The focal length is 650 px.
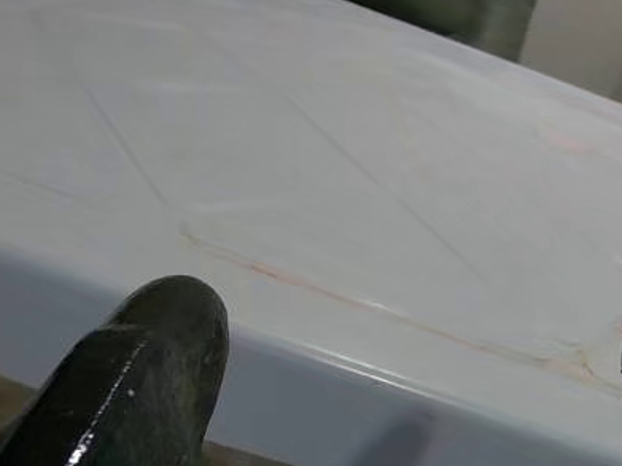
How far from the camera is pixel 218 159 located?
26.6cm

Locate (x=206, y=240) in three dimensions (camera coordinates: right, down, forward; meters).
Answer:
(-0.032, 0.003, 0.207)

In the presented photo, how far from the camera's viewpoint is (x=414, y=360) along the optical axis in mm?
182

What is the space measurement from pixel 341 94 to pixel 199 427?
1.160 feet

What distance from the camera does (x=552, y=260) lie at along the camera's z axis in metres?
0.281

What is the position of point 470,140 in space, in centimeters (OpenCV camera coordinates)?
(10.7, -6.2, 42.1)

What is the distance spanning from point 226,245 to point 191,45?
244 millimetres

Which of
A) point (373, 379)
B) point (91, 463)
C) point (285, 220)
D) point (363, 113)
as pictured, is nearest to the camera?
point (91, 463)

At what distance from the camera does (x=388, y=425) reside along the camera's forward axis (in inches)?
6.96

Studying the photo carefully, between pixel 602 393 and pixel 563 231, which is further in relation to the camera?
pixel 563 231

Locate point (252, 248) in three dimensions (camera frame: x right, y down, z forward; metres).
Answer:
(-0.018, 0.005, 0.211)

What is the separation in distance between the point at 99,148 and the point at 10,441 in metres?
0.190

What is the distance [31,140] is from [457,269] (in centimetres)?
15.9

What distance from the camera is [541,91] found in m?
0.686

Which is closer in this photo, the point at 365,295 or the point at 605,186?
the point at 365,295

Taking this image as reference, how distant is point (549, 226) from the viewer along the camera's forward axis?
321mm

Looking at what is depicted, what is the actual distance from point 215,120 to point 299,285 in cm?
13.4

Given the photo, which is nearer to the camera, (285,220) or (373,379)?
(373,379)

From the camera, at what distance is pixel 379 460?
18.0cm

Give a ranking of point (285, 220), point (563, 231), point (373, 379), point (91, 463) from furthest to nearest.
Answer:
point (563, 231) → point (285, 220) → point (373, 379) → point (91, 463)

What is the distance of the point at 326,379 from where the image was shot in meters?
0.174

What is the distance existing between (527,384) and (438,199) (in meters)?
0.131

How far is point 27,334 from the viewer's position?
17.8 cm
